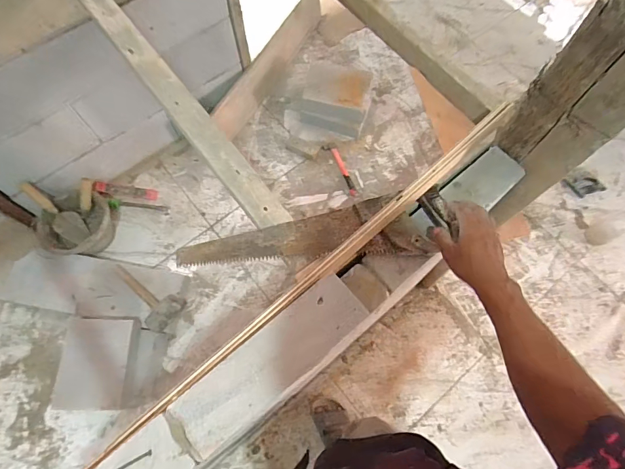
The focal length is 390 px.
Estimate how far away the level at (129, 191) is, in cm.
149.2
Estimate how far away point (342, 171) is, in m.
1.546
